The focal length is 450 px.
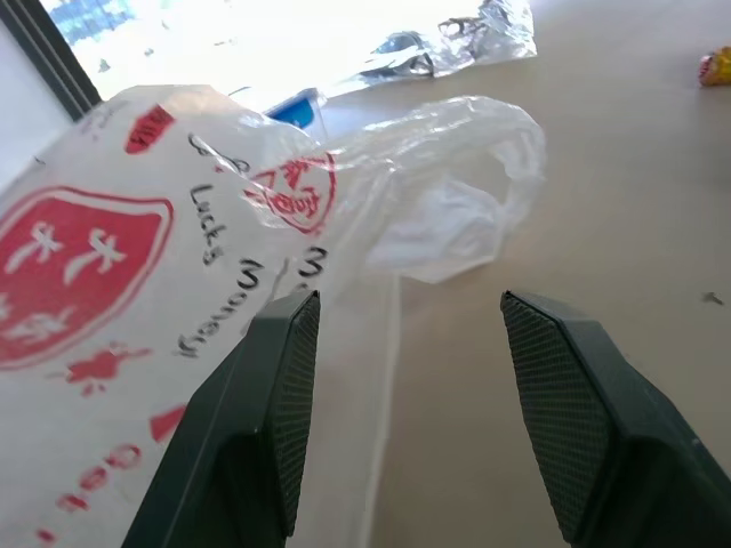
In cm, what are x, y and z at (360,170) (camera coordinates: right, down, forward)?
(-0.2, -5.0, 21.2)

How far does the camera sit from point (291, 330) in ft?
0.25

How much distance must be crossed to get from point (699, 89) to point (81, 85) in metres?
0.78

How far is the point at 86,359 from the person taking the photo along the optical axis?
150 millimetres

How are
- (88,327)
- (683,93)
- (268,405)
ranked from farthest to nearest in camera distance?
(683,93) → (88,327) → (268,405)

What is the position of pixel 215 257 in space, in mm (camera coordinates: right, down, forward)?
(-60, -8, 180)

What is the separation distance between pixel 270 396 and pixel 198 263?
5.06 inches

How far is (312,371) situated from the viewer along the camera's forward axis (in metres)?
0.09

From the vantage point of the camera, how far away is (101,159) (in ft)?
0.75

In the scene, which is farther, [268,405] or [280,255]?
[280,255]

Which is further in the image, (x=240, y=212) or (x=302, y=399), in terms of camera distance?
(x=240, y=212)

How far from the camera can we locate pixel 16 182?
234 millimetres

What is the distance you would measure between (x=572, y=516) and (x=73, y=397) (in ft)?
0.45

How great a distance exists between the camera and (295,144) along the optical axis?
0.787ft

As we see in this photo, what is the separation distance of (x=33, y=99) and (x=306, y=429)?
2.630 feet

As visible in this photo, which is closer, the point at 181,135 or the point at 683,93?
the point at 181,135

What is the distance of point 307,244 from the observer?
0.19 m

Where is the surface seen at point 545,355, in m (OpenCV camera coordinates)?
(0.032, 0.014, 0.080)

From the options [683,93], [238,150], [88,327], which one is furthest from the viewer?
[683,93]

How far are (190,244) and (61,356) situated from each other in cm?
6.1

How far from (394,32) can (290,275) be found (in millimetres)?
509

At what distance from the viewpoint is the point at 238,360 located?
0.231 feet

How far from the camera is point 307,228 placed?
7.55 inches
